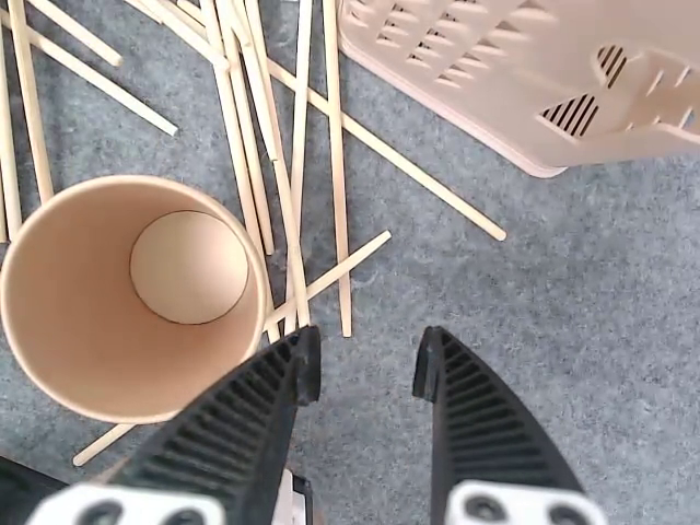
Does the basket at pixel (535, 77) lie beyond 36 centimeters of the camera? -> no
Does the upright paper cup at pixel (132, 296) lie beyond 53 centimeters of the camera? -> no
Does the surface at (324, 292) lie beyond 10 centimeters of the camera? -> yes
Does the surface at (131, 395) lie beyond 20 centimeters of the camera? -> no
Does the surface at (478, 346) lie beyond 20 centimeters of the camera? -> yes
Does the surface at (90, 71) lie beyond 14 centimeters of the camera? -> yes
